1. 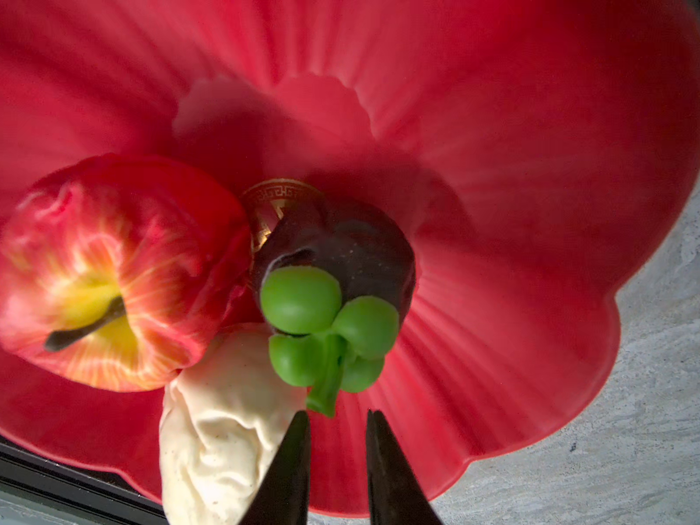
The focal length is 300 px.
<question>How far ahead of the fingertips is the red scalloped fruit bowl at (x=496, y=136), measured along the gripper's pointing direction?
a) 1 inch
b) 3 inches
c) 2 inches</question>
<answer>c) 2 inches</answer>
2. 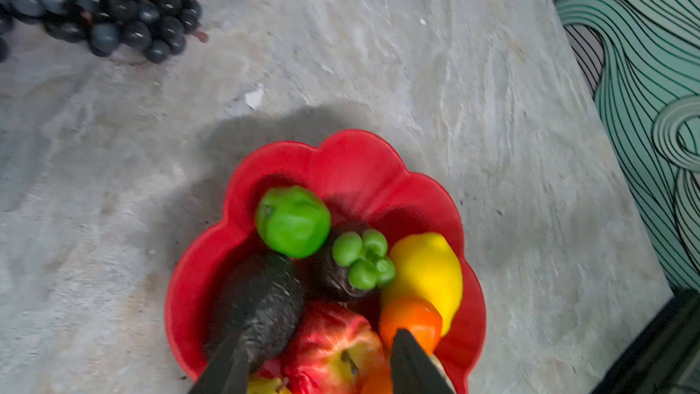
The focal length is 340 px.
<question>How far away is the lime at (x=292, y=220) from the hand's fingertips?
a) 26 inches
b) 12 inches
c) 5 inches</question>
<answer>c) 5 inches</answer>
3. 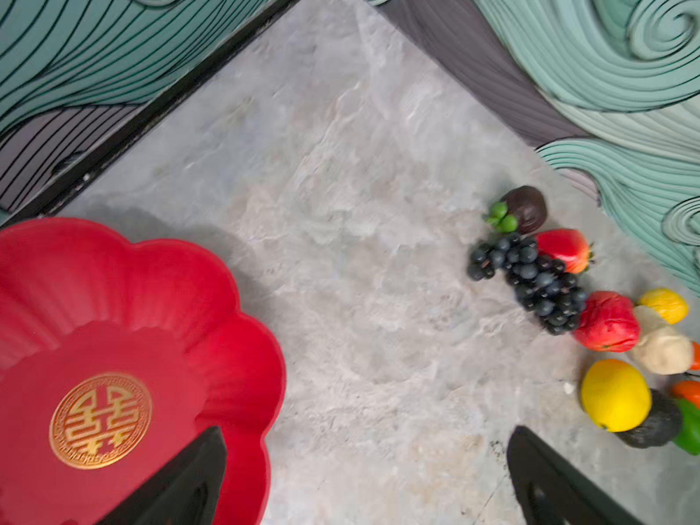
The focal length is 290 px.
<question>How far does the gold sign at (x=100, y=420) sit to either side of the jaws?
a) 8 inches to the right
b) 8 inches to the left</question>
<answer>b) 8 inches to the left</answer>
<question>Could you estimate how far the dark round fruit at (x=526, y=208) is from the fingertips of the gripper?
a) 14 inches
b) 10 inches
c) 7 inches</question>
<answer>a) 14 inches</answer>
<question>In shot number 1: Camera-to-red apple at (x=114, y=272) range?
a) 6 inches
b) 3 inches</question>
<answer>b) 3 inches</answer>
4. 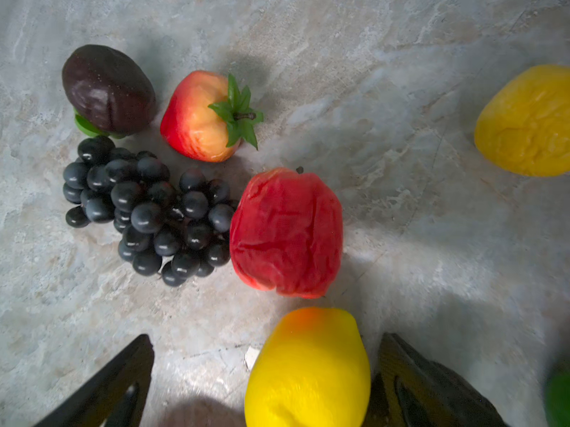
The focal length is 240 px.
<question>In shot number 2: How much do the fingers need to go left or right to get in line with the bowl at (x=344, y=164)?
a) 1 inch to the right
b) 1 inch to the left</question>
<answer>a) 1 inch to the right</answer>
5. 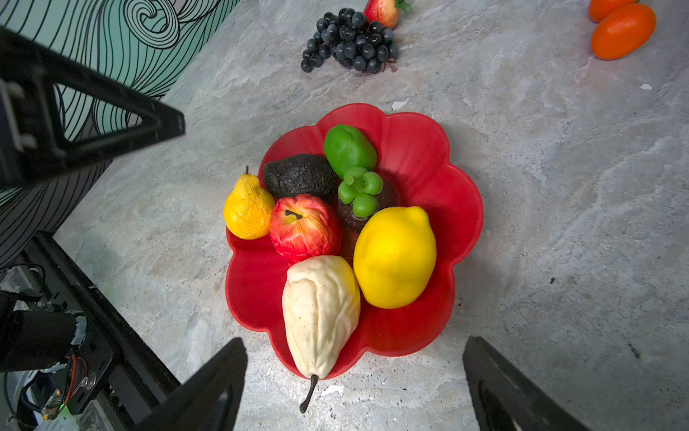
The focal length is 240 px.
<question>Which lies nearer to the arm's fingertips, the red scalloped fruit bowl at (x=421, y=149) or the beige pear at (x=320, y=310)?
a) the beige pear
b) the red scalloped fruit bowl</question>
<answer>a) the beige pear</answer>
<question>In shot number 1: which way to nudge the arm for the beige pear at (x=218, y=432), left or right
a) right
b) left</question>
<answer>b) left</answer>
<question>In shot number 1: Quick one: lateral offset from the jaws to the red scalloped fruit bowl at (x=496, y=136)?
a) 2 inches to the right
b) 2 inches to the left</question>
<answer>a) 2 inches to the right</answer>
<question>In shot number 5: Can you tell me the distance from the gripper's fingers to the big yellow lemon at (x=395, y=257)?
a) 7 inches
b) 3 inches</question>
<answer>b) 3 inches</answer>
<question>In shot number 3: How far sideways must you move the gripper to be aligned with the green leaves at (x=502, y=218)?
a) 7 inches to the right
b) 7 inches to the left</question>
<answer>a) 7 inches to the right</answer>
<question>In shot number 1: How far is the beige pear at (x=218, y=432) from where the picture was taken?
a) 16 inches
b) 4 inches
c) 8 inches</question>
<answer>b) 4 inches</answer>
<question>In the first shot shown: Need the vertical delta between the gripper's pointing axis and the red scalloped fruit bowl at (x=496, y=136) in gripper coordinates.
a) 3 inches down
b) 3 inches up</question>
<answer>b) 3 inches up</answer>
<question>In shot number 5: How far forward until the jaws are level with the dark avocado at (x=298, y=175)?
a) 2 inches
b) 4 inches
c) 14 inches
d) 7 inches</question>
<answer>d) 7 inches</answer>
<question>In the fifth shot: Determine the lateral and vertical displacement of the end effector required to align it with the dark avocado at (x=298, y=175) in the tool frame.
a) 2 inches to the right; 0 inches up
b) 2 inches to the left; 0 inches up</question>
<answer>b) 2 inches to the left; 0 inches up</answer>
